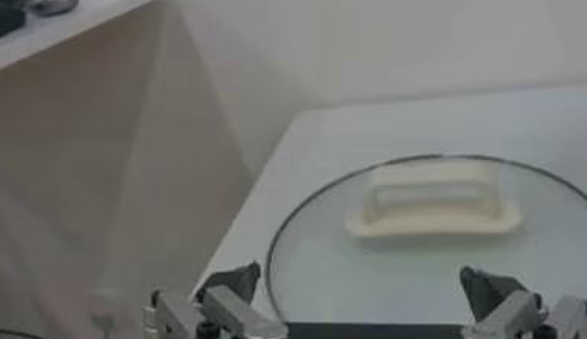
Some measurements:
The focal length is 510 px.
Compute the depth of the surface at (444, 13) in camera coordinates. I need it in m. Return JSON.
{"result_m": 0.641}
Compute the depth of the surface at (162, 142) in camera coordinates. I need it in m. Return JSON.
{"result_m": 0.875}
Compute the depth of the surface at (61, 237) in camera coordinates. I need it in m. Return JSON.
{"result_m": 1.066}
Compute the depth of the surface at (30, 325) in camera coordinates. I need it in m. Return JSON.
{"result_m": 1.255}
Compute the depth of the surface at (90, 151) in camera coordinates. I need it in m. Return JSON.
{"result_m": 0.928}
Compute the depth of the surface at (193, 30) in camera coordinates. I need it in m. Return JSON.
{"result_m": 0.756}
